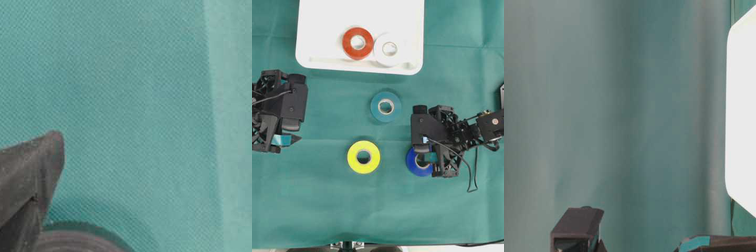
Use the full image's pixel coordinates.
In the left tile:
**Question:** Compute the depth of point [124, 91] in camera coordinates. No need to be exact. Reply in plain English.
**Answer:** The photo places point [124, 91] at a depth of 240 mm.

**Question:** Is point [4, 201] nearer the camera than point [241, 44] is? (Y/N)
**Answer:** Y

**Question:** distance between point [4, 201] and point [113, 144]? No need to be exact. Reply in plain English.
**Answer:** The actual distance between point [4, 201] and point [113, 144] is close to 117 mm.

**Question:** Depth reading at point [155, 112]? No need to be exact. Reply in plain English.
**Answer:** In this image, the depth of point [155, 112] is roughly 240 mm.

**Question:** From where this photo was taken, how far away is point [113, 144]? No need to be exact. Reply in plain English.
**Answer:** The photo places point [113, 144] at a depth of 240 mm.

